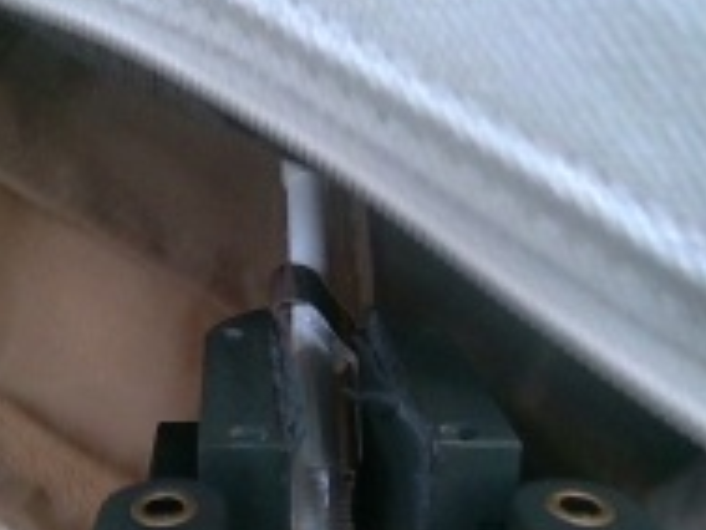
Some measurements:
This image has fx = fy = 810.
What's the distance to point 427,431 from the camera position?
73 mm

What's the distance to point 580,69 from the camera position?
67 mm

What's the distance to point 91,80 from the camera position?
147 mm

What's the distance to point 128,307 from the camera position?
131 mm

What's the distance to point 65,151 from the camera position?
140 mm

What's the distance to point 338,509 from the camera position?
88 mm

